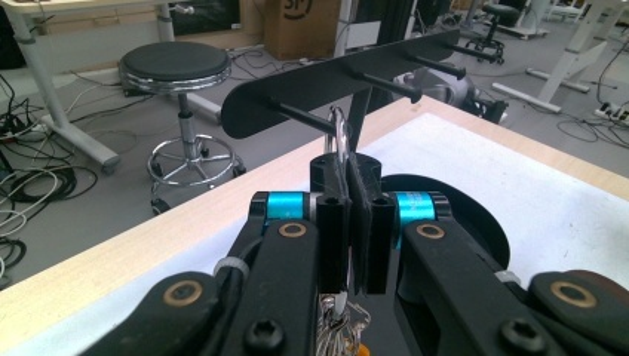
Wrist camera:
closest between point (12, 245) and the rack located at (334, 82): the rack located at (334, 82)
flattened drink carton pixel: not visible
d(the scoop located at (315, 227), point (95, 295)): scoop not found
